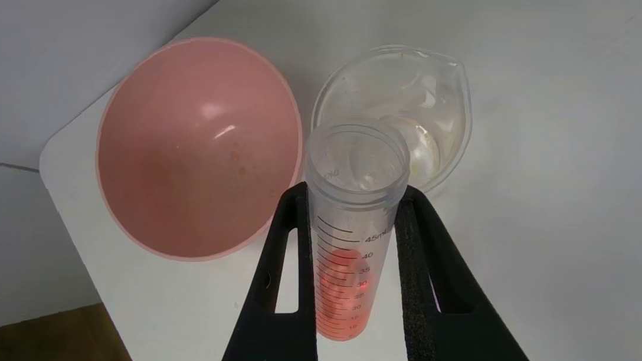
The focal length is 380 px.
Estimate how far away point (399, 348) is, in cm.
29.1
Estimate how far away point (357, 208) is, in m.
0.109
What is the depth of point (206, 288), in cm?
33.2
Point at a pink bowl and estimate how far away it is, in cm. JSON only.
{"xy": [200, 137], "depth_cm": 31.8}
